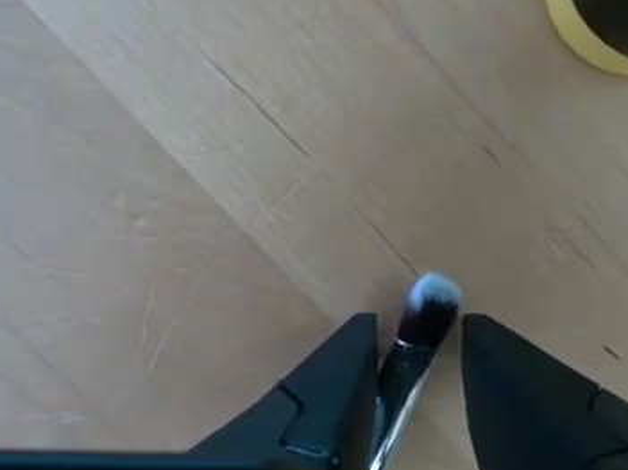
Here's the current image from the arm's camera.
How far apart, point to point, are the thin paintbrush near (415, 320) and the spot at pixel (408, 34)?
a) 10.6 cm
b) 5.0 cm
b
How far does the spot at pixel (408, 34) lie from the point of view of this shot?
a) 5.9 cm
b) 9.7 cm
b
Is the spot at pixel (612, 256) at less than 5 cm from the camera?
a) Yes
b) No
b
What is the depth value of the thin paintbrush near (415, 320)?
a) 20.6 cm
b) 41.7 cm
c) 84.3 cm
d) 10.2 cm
d
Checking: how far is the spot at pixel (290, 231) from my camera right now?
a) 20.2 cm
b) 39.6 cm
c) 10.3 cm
c
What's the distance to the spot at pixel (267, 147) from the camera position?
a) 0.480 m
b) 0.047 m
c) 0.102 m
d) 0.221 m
c
